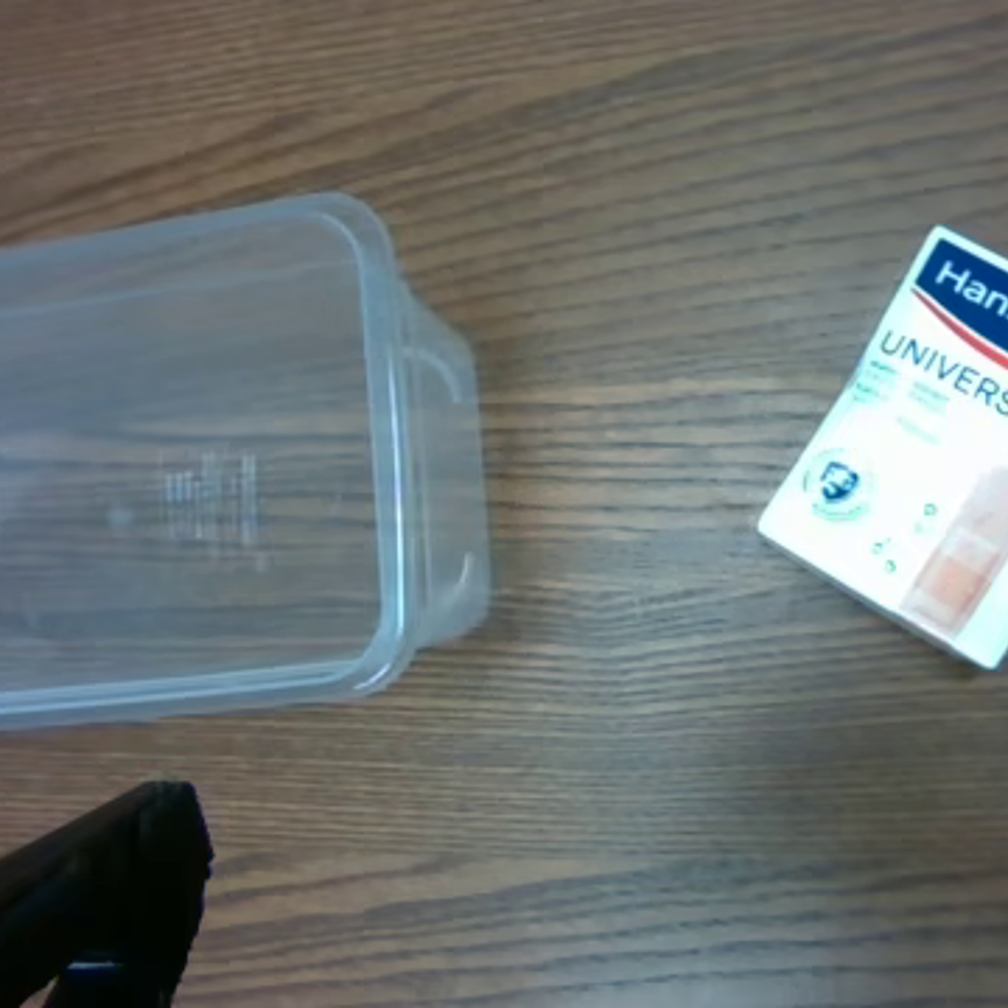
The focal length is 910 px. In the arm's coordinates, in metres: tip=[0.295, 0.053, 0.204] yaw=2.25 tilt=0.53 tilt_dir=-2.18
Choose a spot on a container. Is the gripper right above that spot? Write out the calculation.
Container: pixel (113, 457)
Spot straight below the gripper: (733, 655)
Gap right in the image ≈ -0.244 m
Gap up in the image ≈ 0.072 m
Image right, in the arm's axes = (cos(yaw), sin(yaw)) = (cos(2.25), sin(2.25)) = (-0.628, 0.778)
Image up, in the arm's axes = (-sin(yaw), cos(yaw)) = (-0.778, -0.628)
Move = gap right · image right + gap up · image up = -0.244 · (-0.628, 0.778) + 0.072 · (-0.778, -0.628) = (0.097, -0.235) m
Goal = tip + move = (0.295, 0.053) + (0.097, -0.235) = (0.392, -0.182) m
Length of the move = √(0.097² + (-0.235)²) = 0.254 m
Lined up (within 0.02 m)? 0.254 ≥ 0.02, so no
